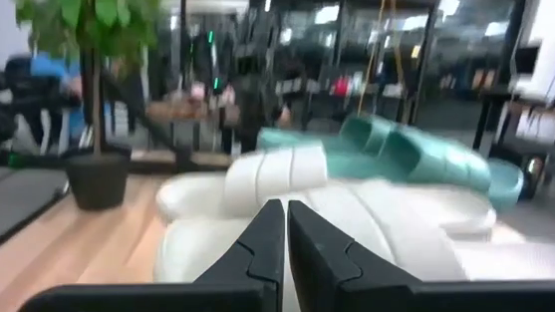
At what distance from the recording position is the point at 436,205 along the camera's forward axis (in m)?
0.257

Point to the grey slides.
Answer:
[343,214]

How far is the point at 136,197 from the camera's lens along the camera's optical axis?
2.076 ft

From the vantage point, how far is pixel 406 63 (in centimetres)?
495.5

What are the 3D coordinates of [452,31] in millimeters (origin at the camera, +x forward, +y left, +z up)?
(4830, -2547, 1812)

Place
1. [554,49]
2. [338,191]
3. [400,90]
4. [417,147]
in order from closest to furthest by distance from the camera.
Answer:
1. [338,191]
2. [417,147]
3. [554,49]
4. [400,90]

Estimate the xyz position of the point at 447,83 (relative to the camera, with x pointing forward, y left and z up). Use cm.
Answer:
(494.5, -253.1, 108.3)

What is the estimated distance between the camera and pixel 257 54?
0.585m

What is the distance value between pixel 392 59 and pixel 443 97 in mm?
964

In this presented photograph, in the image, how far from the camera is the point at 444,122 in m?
5.039

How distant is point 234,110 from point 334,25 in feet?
15.774

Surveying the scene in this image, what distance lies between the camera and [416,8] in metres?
4.813

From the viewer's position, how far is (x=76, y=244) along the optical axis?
1.513 ft

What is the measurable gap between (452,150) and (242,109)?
1.116ft

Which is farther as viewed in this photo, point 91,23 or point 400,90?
point 400,90

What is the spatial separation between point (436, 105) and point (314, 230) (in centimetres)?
552.9

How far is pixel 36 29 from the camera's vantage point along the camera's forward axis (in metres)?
0.439

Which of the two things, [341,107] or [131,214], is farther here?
[341,107]
